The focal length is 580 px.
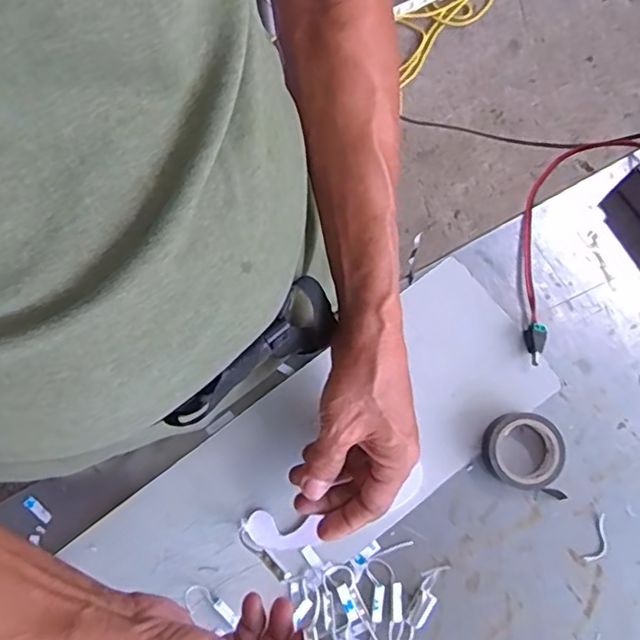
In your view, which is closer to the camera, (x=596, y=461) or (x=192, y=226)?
(x=192, y=226)

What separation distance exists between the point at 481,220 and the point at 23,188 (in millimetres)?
1185

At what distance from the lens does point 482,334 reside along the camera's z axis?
480mm

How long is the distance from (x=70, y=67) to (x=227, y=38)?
73 millimetres

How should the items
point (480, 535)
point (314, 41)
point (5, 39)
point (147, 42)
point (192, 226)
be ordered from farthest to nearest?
1. point (480, 535)
2. point (314, 41)
3. point (192, 226)
4. point (147, 42)
5. point (5, 39)

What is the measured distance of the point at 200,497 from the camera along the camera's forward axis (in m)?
0.459

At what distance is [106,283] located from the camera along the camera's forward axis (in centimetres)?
23.2

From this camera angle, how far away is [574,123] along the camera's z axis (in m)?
1.350

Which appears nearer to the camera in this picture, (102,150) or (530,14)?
(102,150)

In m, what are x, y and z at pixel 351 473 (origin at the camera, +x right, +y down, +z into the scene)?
(0.022, 0.110, 0.420)

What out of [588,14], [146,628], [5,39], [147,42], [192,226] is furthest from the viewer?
[588,14]

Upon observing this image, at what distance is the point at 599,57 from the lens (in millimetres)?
1381

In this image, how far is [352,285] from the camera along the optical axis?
370 mm

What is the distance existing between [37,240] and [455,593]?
384 millimetres

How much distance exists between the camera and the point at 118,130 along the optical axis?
23.2 centimetres

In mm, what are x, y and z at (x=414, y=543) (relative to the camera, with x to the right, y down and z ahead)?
(72, 171, 451)

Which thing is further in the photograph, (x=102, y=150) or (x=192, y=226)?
(x=192, y=226)

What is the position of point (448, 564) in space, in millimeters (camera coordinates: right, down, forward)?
(97, 186, 446)

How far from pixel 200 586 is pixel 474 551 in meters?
0.210

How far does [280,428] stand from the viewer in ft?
1.525

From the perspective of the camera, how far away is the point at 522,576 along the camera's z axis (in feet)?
1.460

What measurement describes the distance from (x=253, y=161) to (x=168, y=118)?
0.148 ft

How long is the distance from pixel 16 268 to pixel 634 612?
47.2 cm
